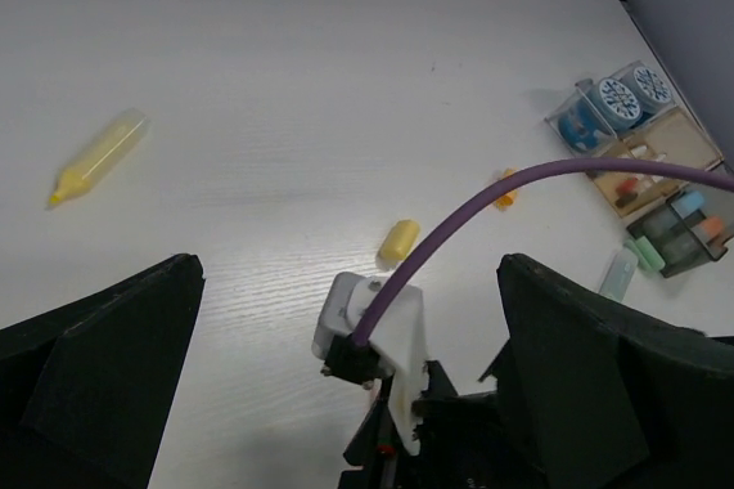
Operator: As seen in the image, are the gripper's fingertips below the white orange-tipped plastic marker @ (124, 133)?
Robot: Yes.
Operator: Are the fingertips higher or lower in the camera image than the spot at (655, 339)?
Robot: Higher.
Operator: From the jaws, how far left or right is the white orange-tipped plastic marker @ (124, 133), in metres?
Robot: Left: 0.191 metres.
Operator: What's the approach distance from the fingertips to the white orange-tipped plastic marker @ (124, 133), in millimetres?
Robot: Roughly 220 millimetres.
